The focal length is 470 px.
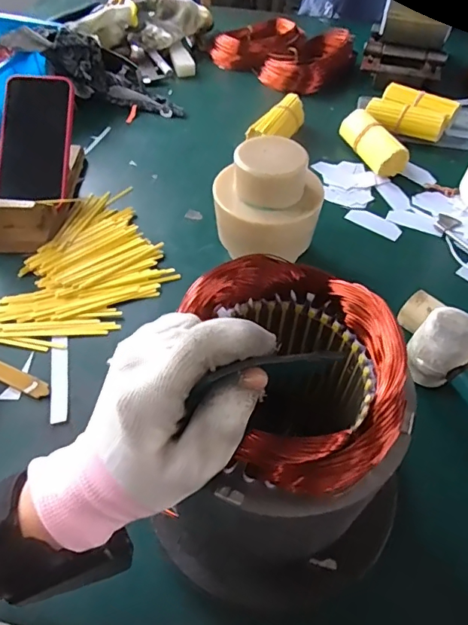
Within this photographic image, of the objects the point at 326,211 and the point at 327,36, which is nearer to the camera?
the point at 326,211

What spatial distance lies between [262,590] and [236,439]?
0.186 metres

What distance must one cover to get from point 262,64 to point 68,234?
0.500 m

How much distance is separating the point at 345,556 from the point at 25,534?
223 millimetres

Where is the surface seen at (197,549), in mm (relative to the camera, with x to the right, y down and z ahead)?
(-26, 169, 334)

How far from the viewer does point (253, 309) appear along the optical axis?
1.014 ft

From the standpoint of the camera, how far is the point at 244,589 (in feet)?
1.068

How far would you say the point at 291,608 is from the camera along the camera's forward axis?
32.2cm

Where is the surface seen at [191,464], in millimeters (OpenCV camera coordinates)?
(-18, 65, 200)

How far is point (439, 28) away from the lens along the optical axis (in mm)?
763

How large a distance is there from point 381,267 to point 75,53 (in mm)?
557

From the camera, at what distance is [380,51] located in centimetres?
80.5

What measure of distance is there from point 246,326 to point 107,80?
70.7 centimetres

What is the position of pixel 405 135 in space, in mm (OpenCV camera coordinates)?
(252, -261, 688)

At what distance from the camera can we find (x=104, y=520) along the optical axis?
229 millimetres

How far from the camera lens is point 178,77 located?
823 mm

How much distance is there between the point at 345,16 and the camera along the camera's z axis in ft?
3.407

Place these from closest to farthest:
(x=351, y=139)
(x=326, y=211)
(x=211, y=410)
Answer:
(x=211, y=410) < (x=326, y=211) < (x=351, y=139)

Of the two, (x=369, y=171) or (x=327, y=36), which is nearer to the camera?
(x=369, y=171)

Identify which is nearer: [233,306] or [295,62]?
[233,306]

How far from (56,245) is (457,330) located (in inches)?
16.38

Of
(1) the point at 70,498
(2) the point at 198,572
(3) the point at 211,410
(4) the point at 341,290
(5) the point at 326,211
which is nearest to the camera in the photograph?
(3) the point at 211,410

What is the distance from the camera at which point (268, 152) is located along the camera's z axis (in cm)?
45.2
